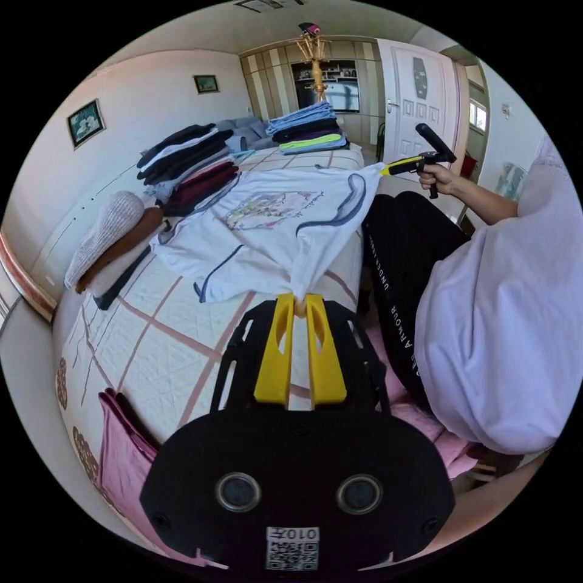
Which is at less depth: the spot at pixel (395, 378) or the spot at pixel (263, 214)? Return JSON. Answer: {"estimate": "spot at pixel (395, 378)"}
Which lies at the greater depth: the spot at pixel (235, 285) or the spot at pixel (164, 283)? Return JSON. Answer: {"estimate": "spot at pixel (164, 283)"}
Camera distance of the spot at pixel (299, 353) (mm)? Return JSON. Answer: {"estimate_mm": 270}
